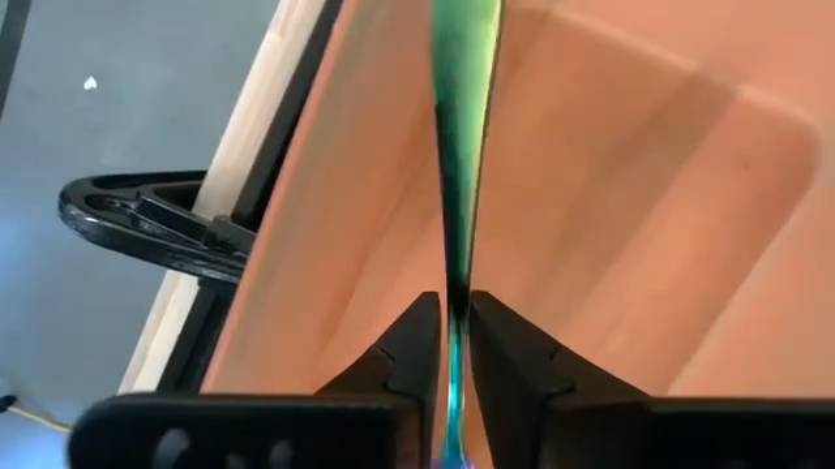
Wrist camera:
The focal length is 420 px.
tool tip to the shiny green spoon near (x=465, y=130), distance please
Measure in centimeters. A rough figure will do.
About 5 centimeters

